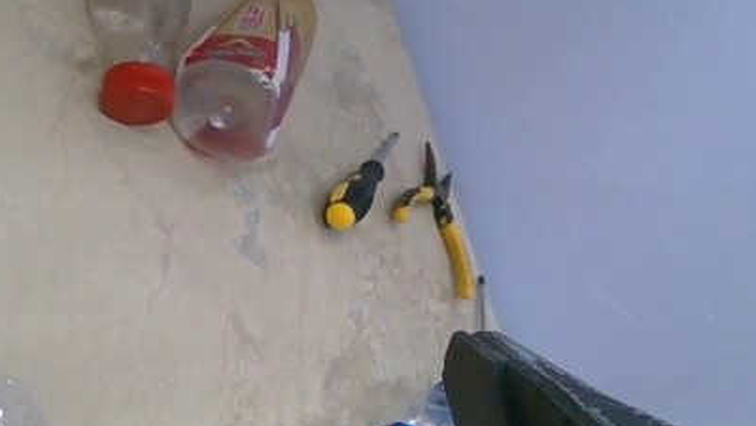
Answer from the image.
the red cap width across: 1.6 in.
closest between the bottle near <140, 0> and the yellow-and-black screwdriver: The bottle.
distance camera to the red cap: 17.4 in.
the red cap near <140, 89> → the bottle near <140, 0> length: 2.2 in.
